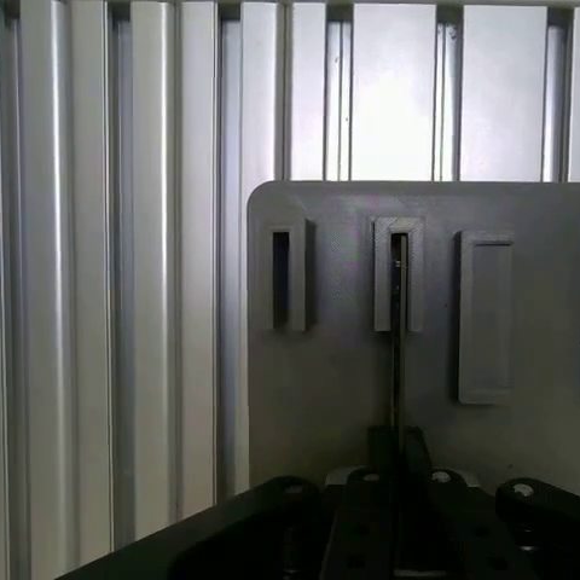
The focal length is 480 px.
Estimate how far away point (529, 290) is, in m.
0.165
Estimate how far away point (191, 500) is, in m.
0.178
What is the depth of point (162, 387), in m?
0.176
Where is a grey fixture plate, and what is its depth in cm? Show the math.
Position in the image: (498, 398)
Endpoints: (495, 485), (499, 184)
Span in the image = sqrt((499 - 495)^2 + (485 - 184)^2) = 301 px
Actual span: about 10.6 cm
Distance from the camera = focal length * actual span / span in the image = 480 * 10.6 / 301 = 16.9 cm
